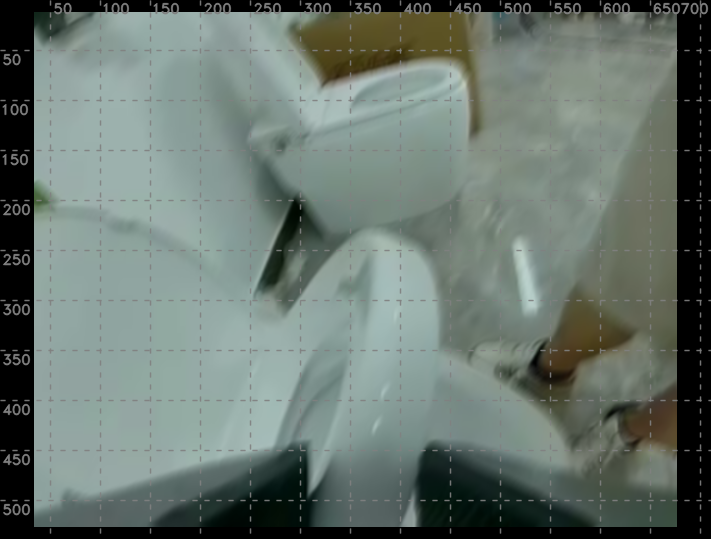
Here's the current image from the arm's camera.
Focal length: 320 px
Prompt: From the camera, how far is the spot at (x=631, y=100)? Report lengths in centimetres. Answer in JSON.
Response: {"estimate_cm": 123.2}

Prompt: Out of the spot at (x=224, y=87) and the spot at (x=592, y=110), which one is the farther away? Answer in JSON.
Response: {"estimate": "spot at (x=592, y=110)"}

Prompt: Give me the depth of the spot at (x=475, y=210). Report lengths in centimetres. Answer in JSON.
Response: {"estimate_cm": 112.2}

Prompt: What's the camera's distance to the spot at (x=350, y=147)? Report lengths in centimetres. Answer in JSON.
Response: {"estimate_cm": 93.9}

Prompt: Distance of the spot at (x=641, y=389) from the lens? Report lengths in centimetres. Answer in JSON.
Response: {"estimate_cm": 61.0}

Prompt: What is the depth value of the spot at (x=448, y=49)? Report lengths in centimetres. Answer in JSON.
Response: {"estimate_cm": 113.6}

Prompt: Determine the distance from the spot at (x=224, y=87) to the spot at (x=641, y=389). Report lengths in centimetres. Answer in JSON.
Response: {"estimate_cm": 153.3}

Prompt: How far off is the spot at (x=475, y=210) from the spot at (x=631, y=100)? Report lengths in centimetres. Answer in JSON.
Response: {"estimate_cm": 115.8}

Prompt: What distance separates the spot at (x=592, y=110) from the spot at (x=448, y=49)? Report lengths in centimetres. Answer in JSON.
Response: {"estimate_cm": 78.5}

